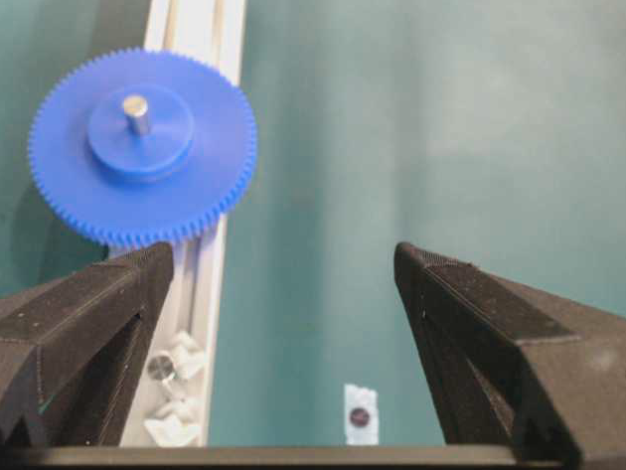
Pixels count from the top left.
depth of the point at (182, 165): 0.33 metres
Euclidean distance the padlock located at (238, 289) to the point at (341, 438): Not found
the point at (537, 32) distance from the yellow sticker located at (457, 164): Not visible
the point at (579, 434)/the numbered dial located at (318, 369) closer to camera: No numbered dial in view
